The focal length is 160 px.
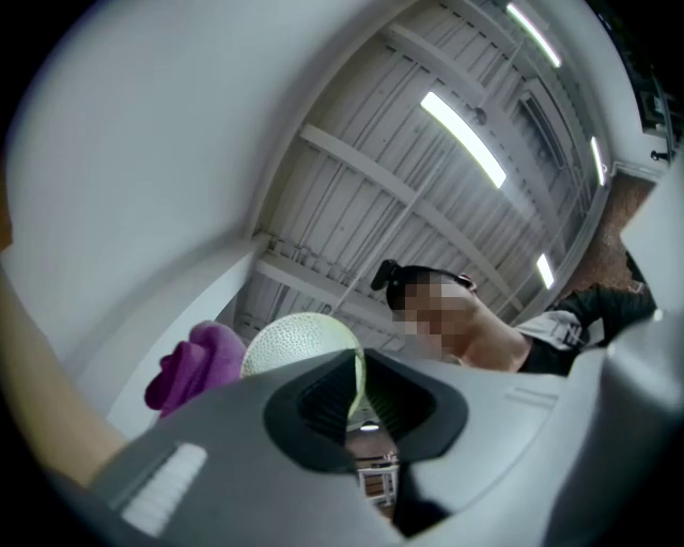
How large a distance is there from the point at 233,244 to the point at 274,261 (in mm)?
549

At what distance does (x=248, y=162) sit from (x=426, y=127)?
1788 mm

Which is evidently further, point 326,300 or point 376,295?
point 376,295

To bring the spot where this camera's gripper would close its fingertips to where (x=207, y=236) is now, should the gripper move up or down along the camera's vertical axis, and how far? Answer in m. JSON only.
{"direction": "up", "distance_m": 0.302}

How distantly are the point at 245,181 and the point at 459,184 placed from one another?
2234 mm

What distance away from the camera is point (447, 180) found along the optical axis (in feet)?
5.180

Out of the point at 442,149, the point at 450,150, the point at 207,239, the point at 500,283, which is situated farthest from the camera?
the point at 500,283

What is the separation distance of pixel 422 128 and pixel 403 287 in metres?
1.948

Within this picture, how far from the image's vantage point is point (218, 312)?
3.853ft

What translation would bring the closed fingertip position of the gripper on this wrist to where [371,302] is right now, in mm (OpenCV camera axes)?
(290, 426, 2194)

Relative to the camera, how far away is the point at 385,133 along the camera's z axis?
4.449 feet

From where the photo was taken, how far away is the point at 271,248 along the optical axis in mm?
1934

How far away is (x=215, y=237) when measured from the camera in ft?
3.436

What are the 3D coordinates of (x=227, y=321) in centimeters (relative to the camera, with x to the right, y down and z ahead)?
(-183.4, 75.7, 198.2)

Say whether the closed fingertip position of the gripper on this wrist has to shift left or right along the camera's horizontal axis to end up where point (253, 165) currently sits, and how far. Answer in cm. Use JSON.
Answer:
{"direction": "left", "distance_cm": 77.3}

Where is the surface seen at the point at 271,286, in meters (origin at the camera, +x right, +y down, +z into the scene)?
(-1.166, 0.248, 2.229)

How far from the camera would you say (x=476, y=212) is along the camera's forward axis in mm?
1750

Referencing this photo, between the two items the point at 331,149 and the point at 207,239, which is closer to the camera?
the point at 207,239

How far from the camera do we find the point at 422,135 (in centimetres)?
134.9

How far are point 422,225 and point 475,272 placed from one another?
1.287 meters

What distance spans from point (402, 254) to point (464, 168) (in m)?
1.342

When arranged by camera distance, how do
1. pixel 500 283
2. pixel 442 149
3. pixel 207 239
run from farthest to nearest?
1. pixel 500 283
2. pixel 442 149
3. pixel 207 239

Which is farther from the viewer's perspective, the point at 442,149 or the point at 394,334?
the point at 394,334

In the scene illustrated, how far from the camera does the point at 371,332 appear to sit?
8.968 ft

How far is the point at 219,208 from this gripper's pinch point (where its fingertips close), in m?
1.357

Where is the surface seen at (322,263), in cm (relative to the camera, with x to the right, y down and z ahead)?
(-37.3, -8.8, 206.7)

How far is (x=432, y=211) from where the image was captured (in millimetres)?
1532
